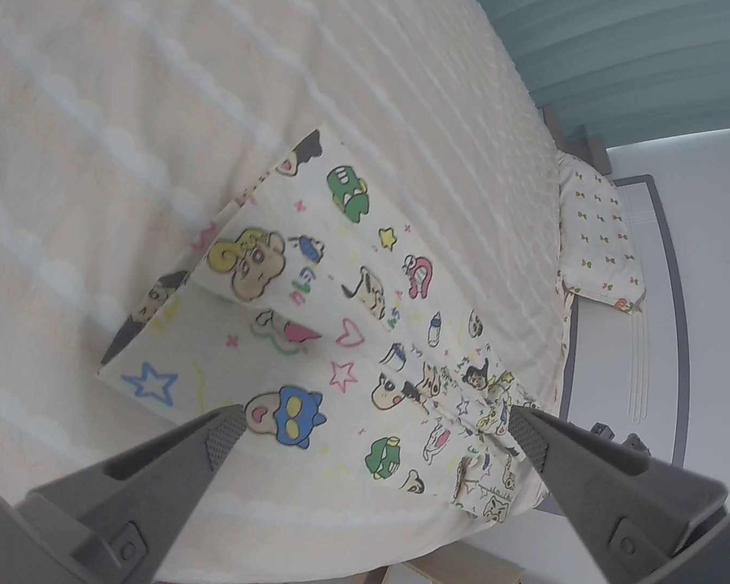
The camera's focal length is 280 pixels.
Q: Can you tell how far the spot at x=162, y=299 is from the camera? In inches, please.
A: 5.3 inches
Q: Depth check: is the spot at x=467, y=181 in front of the spot at x=356, y=519 from the camera's point of view? (yes/no)
A: no
Q: From where this photo was taken, how far away is the spot at x=470, y=435? In inches, please.
A: 12.8 inches
Q: Can you estimate how far the spot at x=171, y=376 is from the spot at x=470, y=435? In inches, please.
A: 13.4 inches
Q: Where along the depth axis is the spot at x=278, y=176, counting from the camera? In inches, please.
A: 6.6 inches
Q: Checking: how far is the spot at x=529, y=227 from my camera right now? In inches, please.
A: 23.3 inches
